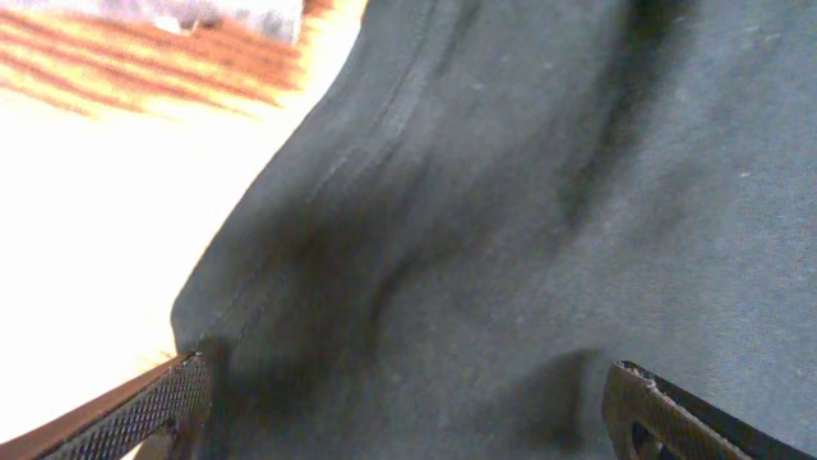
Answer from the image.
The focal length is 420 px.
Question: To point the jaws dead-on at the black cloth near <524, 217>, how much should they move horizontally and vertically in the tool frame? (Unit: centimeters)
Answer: The in-plane displacement from the gripper axis to the black cloth near <524, 217> amounts to 3.4 cm to the right and 2.3 cm up.

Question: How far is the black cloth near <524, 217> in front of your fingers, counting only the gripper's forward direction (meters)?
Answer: 0.039 m.

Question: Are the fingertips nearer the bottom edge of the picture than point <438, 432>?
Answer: No.

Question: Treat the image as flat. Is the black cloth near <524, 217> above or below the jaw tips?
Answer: In the image, the black cloth near <524, 217> is above the jaw tips.

